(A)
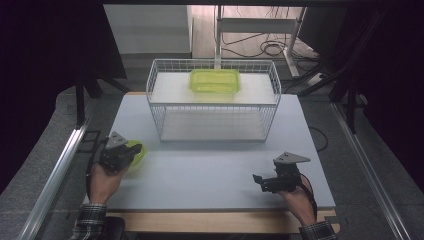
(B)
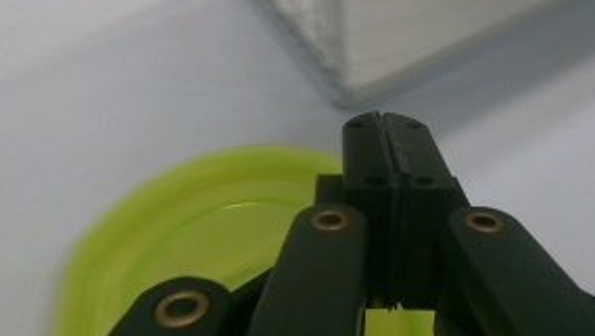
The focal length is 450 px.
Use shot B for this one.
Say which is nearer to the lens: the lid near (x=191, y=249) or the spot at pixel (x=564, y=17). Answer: the lid near (x=191, y=249)
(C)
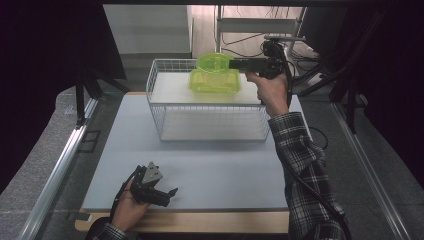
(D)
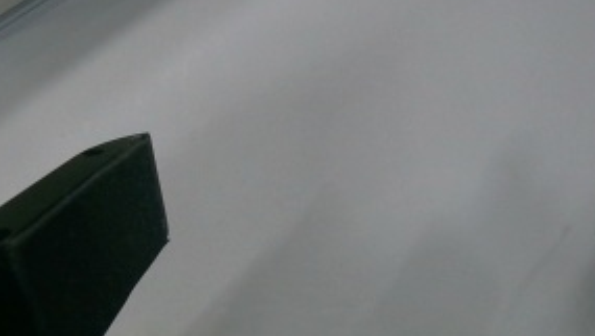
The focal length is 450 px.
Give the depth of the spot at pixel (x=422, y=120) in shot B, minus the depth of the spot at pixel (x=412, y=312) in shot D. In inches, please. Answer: 4.3 inches
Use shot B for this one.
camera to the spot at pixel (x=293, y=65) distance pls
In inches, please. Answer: roughly 10.1 inches
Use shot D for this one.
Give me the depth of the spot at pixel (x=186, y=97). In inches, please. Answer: roughly 6.4 inches
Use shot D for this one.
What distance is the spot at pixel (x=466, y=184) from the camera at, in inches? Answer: roughly 5.1 inches
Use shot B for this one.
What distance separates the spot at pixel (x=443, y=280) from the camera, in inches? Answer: roughly 3.2 inches
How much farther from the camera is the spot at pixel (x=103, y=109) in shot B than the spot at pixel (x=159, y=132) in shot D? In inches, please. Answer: 3.8 inches
